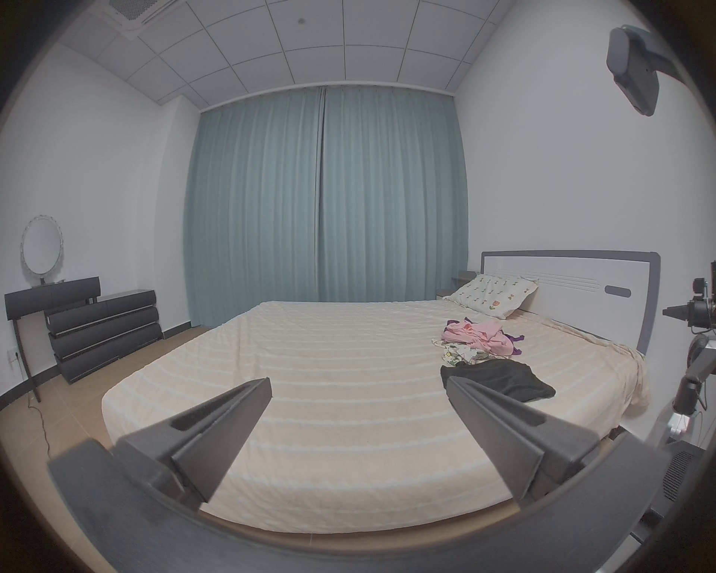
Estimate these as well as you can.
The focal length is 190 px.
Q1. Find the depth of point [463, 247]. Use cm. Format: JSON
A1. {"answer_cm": 194.6}

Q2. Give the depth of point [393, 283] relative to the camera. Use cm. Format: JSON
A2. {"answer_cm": 196.8}

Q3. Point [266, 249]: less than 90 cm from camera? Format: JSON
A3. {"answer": false}

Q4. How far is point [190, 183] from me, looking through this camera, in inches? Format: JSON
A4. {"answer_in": 68.0}

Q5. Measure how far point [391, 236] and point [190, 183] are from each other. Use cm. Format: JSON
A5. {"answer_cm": 250.9}

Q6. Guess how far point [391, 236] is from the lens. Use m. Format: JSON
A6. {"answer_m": 1.907}

